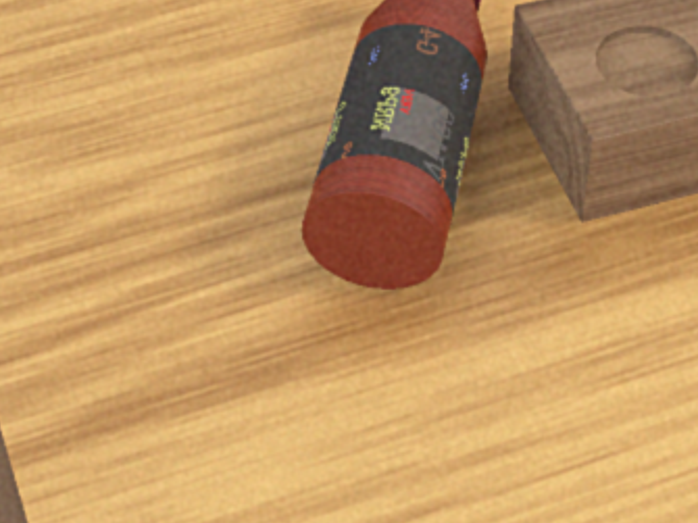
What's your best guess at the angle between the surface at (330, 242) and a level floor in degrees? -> 90 deg
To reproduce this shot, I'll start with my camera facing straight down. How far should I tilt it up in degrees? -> 40 deg
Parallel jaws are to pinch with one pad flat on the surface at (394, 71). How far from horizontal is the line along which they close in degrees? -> 82 deg
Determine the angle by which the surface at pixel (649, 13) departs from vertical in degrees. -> 90 deg
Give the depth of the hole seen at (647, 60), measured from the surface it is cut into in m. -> 0.003 m
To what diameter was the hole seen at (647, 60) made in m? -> 0.032 m
